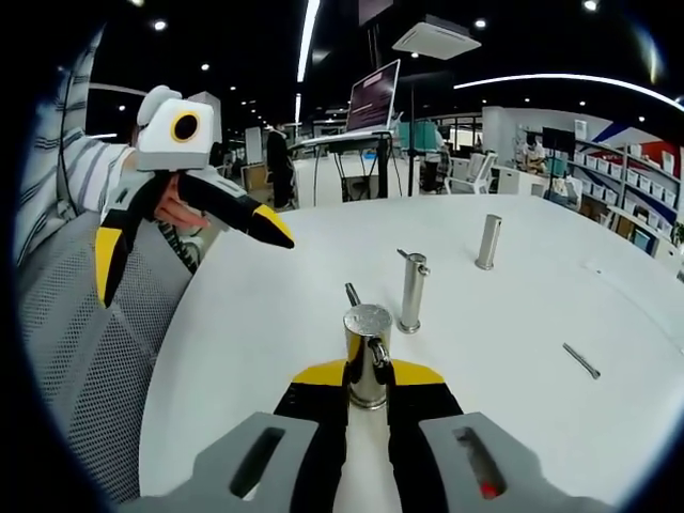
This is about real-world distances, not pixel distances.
Could you work out the distance between pixel (416, 265) and pixel (279, 357)? Round it.
Answer: 5 in
How far does pixel (533, 199) sit from pixel (442, 252)?
A. 13 in
B. 30 in
C. 8 in
D. 20 in
Answer: B
Which is further into the scene, pixel (442, 252) or pixel (506, 182)?
A. pixel (442, 252)
B. pixel (506, 182)
Answer: B
Need depth of pixel (533, 199) from the camera.
A. 27 in
B. 14 in
C. 51 in
D. 95 in
Answer: A
Is pixel (525, 249) nearer the camera than pixel (416, 265), or is it the reverse?
A. pixel (416, 265)
B. pixel (525, 249)
Answer: A
Based on this photo, what's the distance between pixel (506, 182) and pixel (468, 222)?
A. 415 in
B. 228 in
C. 69 in
D. 125 in
Answer: D
What's the distance to pixel (468, 222) from the camera position?
A. 16 in
B. 23 in
C. 11 in
D. 33 in
Answer: A
